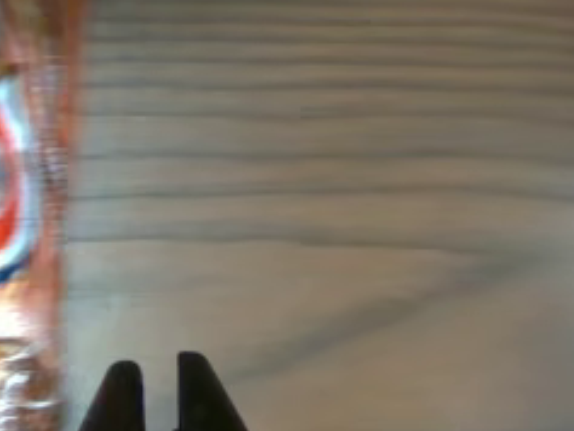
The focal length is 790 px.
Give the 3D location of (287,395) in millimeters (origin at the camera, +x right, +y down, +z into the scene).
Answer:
(-1, 44, 200)

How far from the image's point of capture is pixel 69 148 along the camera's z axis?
0.462 ft

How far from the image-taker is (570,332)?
0.229 metres

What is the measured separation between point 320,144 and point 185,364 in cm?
8.2

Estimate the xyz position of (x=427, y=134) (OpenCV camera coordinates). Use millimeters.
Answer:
(29, -18, 174)

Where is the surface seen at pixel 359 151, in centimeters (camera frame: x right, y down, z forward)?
(1.4, -1.4, 17.0)

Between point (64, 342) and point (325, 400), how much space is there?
0.072m

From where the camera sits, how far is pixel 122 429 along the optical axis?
0.074 m

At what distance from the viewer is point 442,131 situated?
0.176m

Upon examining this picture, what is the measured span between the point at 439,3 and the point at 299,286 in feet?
0.224

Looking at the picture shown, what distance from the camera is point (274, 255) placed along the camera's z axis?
0.576 feet

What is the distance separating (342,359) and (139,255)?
0.064 meters

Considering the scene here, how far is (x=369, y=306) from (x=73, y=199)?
79mm

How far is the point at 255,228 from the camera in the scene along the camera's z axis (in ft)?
0.556

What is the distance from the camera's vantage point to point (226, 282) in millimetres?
174

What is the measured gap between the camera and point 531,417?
243mm

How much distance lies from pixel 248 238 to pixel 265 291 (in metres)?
0.016

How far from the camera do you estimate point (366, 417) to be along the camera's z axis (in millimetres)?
216
